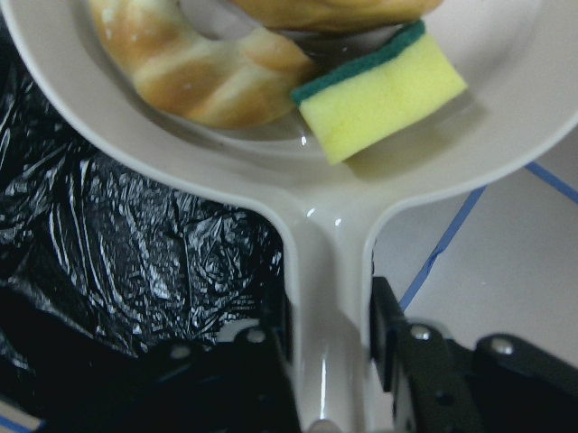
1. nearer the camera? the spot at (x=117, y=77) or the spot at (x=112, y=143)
the spot at (x=112, y=143)
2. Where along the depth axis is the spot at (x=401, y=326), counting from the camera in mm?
around 111 mm
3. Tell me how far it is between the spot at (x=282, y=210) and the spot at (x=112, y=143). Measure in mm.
around 62 mm
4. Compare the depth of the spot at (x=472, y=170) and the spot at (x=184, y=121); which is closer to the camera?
the spot at (x=472, y=170)
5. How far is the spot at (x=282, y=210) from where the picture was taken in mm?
around 151 mm
